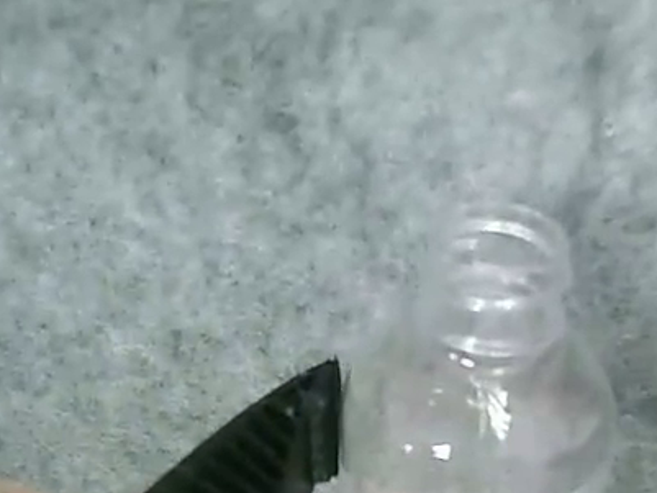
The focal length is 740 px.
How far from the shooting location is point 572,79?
10.8 cm

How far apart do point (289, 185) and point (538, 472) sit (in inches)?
2.71

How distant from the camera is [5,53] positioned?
0.12 metres

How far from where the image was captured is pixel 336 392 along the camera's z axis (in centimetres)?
13.0

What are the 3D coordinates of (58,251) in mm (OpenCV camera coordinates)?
(-48, 1, 139)

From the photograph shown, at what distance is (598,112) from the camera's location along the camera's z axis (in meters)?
0.11

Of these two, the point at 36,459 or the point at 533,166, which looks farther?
the point at 36,459

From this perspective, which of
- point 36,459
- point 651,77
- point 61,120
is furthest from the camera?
point 36,459

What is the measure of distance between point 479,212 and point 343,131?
0.083 ft

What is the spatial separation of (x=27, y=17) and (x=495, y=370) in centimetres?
9.3

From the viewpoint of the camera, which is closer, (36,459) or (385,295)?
(385,295)

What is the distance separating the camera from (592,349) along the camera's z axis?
127 millimetres

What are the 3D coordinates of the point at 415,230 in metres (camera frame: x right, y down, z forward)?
(0.014, -0.003, 0.123)

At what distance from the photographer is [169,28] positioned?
0.12 metres

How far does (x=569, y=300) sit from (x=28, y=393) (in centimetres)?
11.0

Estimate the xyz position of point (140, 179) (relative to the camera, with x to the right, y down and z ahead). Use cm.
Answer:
(-3.1, -1.1, 12.9)

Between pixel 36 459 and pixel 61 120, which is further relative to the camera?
pixel 36 459

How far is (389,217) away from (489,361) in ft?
0.10

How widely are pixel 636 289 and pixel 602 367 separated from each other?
0.055ft

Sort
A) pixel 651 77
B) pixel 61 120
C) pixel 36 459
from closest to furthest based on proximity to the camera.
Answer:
pixel 651 77 < pixel 61 120 < pixel 36 459

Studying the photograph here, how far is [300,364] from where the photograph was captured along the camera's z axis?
0.14 m

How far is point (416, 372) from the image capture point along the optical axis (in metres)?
0.13

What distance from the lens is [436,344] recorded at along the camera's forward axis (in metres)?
0.13
